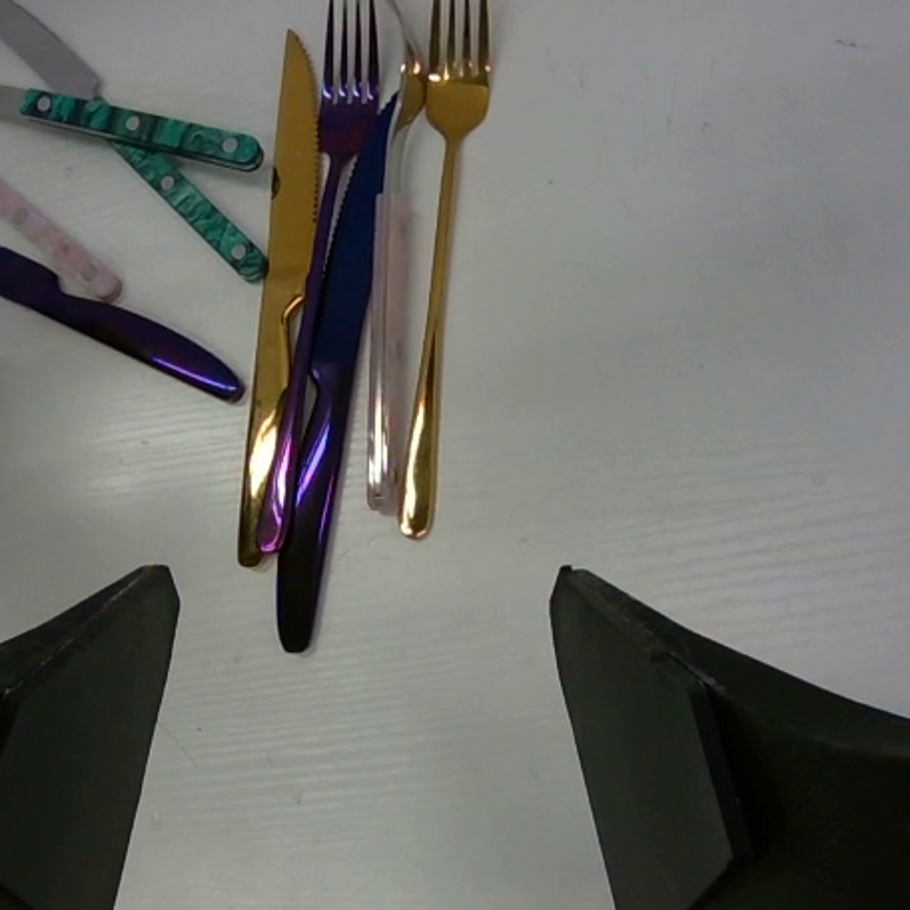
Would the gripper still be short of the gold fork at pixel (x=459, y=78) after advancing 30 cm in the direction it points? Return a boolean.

false

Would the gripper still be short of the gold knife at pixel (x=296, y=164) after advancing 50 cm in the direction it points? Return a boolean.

false

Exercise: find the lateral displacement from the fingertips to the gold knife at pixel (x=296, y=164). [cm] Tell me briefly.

Estimate: 2.5 cm to the left.

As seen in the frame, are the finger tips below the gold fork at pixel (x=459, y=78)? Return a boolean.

True.

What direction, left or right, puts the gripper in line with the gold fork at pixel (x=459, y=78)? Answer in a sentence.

Pretty sure it's right.

